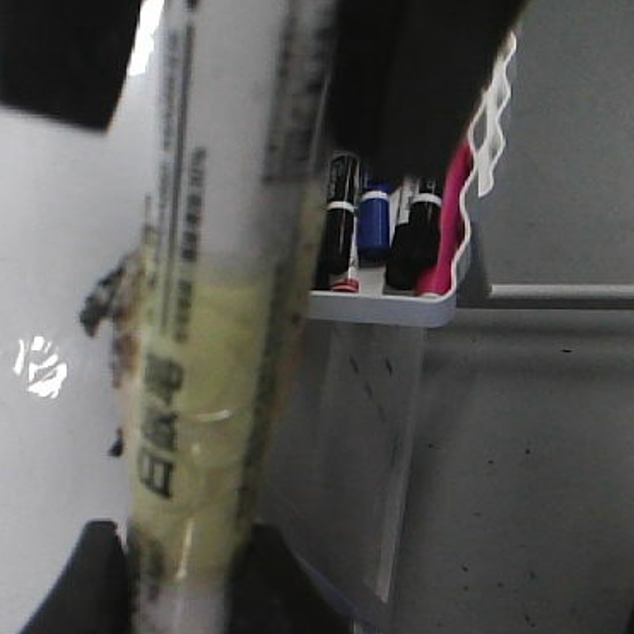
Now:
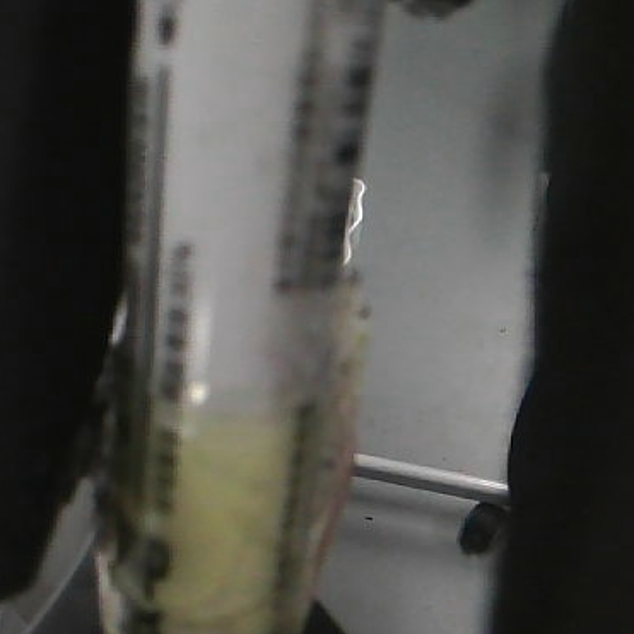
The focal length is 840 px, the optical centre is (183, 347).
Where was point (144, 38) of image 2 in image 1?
moved
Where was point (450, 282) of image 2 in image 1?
[625, 82]
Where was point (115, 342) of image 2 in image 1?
moved
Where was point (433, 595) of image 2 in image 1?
out of view
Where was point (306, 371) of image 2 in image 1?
moved
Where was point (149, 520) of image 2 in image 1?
moved
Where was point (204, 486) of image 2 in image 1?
moved
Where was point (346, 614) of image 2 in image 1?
[552, 450]
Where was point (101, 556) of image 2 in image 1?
on the gripper
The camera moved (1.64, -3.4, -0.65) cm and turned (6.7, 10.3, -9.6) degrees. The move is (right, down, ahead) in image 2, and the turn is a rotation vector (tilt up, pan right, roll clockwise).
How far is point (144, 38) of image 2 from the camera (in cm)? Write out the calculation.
Match in image 1: it moved, so can't triangulate
Depth by eye ~ 5.3 cm
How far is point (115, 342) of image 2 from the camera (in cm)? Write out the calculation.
Match in image 1: it moved, so can't triangulate
Depth by eye ~ 6.5 cm
